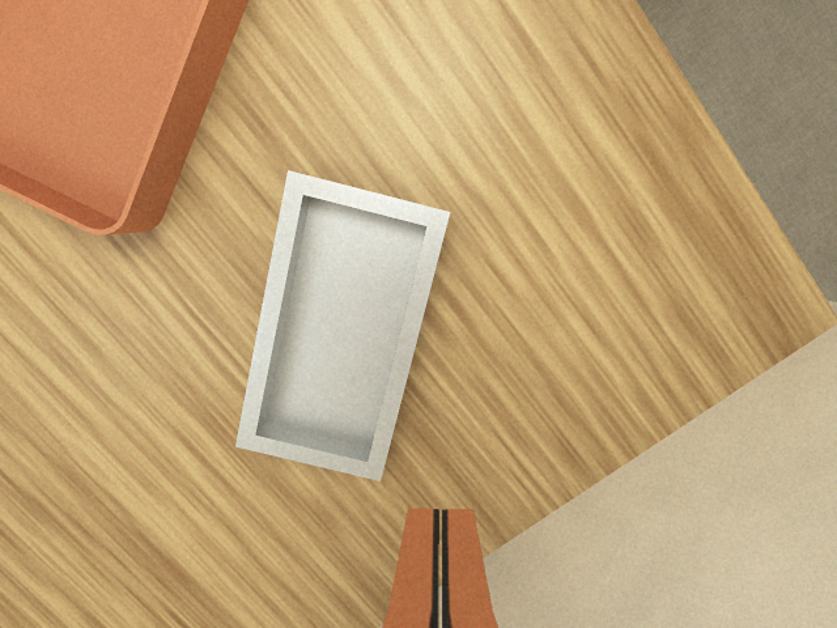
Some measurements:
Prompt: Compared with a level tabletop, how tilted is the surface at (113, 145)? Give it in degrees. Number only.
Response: 0

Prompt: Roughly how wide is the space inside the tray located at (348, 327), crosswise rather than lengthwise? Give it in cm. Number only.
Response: 5

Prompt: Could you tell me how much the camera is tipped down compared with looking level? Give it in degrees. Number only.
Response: 78

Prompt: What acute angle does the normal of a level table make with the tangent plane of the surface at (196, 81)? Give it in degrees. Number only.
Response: 0

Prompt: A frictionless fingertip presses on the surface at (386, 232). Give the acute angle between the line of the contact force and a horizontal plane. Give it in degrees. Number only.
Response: 90

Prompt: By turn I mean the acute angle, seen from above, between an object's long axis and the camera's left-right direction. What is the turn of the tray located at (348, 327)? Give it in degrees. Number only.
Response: 76

